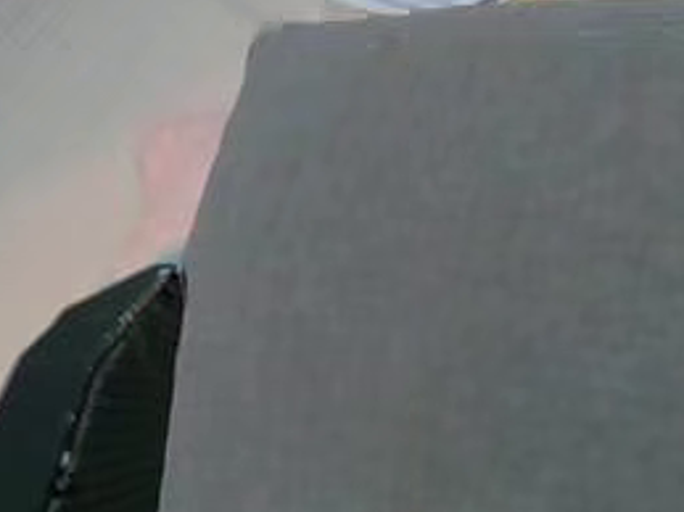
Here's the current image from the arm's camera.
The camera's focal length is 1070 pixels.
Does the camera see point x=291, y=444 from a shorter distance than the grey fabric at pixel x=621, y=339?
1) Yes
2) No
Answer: 2)
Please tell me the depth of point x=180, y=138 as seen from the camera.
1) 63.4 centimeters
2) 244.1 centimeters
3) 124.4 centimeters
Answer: 1)
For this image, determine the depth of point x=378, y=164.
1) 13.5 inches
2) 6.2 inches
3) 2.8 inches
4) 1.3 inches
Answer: 1)
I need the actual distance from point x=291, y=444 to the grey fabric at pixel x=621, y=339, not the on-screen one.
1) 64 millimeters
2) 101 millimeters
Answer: 2)
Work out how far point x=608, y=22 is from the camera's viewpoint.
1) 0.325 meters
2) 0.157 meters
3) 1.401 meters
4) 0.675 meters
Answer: 1)
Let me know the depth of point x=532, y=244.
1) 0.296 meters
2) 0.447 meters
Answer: 1)
